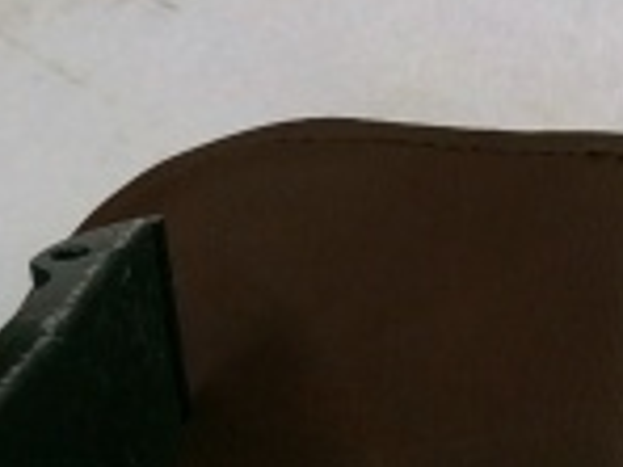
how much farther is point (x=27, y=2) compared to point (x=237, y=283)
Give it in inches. 3.5 in
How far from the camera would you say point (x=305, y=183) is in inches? 4.8 in
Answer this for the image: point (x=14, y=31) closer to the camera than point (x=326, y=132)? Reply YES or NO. NO
